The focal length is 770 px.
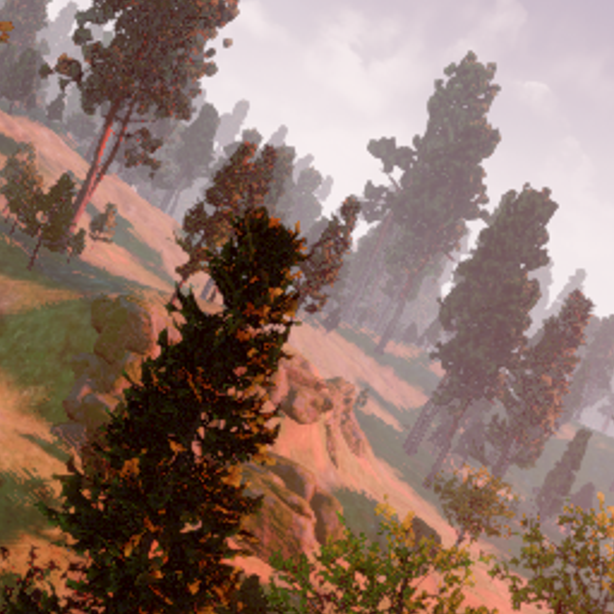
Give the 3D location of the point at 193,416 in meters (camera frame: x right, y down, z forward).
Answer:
(-4.14, 3.76, 26.93)

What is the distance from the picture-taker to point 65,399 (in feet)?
183

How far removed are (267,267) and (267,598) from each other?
14272 millimetres

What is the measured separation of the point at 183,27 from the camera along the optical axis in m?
74.1

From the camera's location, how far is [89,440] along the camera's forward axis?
172 feet

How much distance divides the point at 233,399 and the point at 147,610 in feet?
25.7

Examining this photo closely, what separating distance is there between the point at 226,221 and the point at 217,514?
43113 millimetres

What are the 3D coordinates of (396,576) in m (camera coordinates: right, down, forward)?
(3.55, 11.18, 33.23)

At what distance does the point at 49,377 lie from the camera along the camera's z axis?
56.6 m

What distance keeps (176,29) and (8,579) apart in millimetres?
56116

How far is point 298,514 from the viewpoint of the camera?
5855 cm

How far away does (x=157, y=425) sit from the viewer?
85.3ft

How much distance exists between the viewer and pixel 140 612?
79.5 ft

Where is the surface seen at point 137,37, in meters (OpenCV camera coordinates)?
(-17.06, -26.88, 73.55)

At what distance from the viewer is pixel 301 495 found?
208 ft

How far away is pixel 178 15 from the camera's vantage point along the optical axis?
7432 centimetres

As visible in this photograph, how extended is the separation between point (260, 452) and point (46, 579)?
2147 cm

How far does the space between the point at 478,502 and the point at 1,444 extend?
4367 cm
